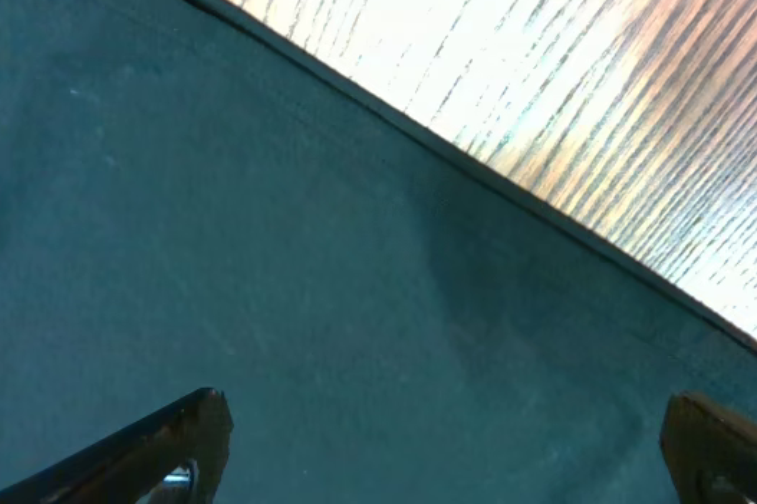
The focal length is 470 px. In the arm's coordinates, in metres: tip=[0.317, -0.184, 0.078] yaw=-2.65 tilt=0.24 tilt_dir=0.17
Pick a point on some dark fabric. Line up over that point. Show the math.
Dark fabric: pixel (253, 247)
Going straight down, the gripper lands at: (499, 260)
Error right in the image ≈ -0.107 m
Error up in the image ≈ -0.006 m (measured parallel to the ground, though from here the point appears above the landing spot)
Image right, in the arm's axes = (cos(yaw), sin(yaw)) = (cos(-2.65), sin(-2.65)) = (-0.882, -0.472)
Image up, in the arm's axes = (-sin(yaw), cos(yaw)) = (0.472, -0.882)
Move = error right * image right + error up * image up = -0.107 * (-0.882, -0.472) + (-0.006) * (0.472, -0.882) = (0.092, 0.056) m
New position = tip + move = (0.317, -0.184) + (0.092, 0.056) = (0.409, -0.128) m
Distance to move = sqrt(0.092^2 + 0.056^2) = 0.108 m
Lined up before moving (within 0.02 m)? 0.108 >= 0.02, so no
